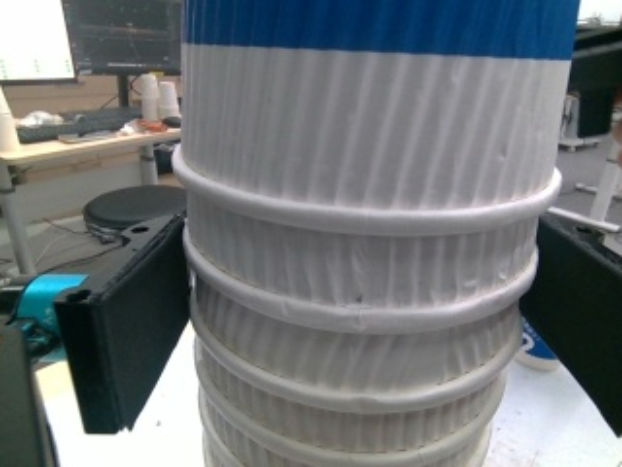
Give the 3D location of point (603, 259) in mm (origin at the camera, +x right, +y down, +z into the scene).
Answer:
(49, 4, 69)

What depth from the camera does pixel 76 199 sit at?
1.719 m

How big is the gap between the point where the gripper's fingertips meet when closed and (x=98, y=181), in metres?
1.874

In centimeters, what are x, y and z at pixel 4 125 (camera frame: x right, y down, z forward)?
(-84.4, -29.7, 116.6)

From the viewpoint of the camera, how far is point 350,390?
64mm

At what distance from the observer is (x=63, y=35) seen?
1424mm

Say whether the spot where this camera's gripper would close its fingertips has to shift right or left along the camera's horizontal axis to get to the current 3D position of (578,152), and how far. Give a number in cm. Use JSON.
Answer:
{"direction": "right", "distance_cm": 271.4}

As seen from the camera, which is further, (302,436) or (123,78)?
(123,78)

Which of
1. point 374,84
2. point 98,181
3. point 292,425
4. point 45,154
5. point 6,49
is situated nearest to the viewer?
point 374,84

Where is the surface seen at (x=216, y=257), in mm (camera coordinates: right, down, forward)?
(-15, 4, 68)

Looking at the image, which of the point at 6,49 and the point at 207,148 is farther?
the point at 6,49

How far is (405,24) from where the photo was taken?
4.6 centimetres

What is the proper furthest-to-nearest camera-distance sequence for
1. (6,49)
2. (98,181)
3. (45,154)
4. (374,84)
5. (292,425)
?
(98,181)
(6,49)
(45,154)
(292,425)
(374,84)

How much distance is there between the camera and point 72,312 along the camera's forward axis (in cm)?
6.2

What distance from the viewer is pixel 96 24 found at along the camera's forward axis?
1.574 metres

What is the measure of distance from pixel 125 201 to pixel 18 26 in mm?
703

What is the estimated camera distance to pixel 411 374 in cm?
6.3

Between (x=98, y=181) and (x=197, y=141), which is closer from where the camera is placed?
(x=197, y=141)

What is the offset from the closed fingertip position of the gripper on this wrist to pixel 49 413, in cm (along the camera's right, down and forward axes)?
(-24.4, 15.3, 26.2)

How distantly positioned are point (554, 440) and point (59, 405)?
442mm

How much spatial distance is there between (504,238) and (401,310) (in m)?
0.019

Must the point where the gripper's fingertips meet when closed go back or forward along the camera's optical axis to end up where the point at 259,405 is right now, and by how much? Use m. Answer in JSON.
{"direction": "back", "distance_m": 0.041}

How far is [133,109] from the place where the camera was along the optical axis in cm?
170.1

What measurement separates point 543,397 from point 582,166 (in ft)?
13.526

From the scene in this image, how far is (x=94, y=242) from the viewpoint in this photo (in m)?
2.060

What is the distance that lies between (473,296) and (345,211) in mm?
24

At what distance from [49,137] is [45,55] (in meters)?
0.322
